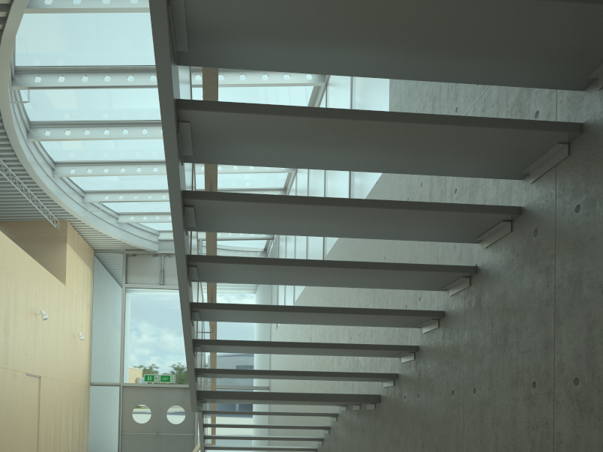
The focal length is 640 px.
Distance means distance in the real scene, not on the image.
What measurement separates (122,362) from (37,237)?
407 centimetres

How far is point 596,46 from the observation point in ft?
7.83

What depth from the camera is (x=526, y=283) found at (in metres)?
2.89

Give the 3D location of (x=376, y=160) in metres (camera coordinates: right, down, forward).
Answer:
(0.31, -0.26, 2.87)

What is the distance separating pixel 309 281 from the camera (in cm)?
369

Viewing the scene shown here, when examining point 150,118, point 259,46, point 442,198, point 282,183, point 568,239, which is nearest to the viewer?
point 259,46

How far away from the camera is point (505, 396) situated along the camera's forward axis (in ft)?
9.61

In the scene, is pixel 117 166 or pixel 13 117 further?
pixel 117 166

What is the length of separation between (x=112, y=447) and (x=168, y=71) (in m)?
15.3

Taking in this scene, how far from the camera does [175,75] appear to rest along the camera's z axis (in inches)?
94.1

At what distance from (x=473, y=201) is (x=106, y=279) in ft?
47.9

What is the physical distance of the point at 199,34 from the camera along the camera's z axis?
7.57 ft

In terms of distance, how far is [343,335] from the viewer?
693 centimetres

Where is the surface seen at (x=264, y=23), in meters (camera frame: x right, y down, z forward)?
(-0.12, -0.62, 2.26)

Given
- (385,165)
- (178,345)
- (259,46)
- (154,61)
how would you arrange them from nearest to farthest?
(259,46) → (385,165) → (154,61) → (178,345)

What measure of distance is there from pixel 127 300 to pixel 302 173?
7.27 meters

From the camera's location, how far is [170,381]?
638 inches

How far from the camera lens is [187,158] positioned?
286cm

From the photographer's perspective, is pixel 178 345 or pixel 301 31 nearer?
pixel 301 31

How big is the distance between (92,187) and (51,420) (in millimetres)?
4887

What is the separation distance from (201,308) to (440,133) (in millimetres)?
1731

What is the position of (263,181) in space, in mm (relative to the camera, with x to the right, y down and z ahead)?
(-794, -877, 13919)

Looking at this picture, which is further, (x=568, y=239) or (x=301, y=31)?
(x=568, y=239)
